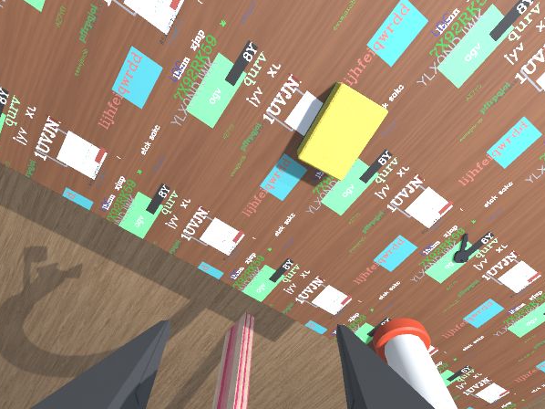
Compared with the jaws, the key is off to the right.
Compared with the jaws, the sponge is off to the right.
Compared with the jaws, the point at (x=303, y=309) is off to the right.
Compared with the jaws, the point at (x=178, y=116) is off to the left.
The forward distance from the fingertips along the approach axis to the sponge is 227 mm.
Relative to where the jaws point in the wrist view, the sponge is 32 mm up.
